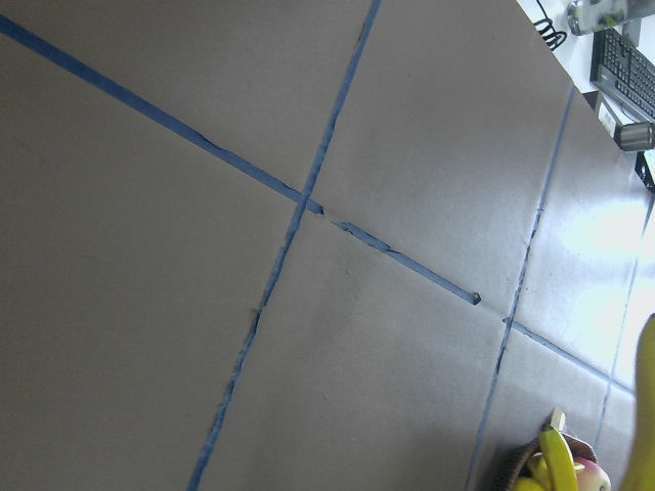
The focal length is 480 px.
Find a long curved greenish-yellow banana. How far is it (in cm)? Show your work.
Pixel: (554, 445)
Endpoints: (547, 463), (571, 456)
Size in the image = sqrt((571 - 547)^2 + (463 - 456)^2) = 25 px
Real size ≈ 3.2 cm
Distance = focal length * real size / size in the image = 480 * 3.2 / 25 = 61.4 cm
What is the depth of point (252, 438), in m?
0.42
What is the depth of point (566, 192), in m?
0.76
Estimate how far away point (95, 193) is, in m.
0.33
